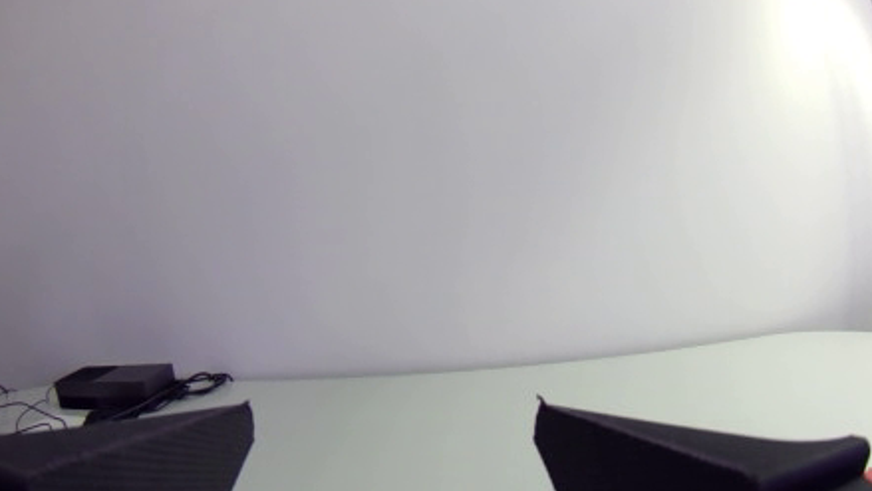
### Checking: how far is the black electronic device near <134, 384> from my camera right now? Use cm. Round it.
69 cm

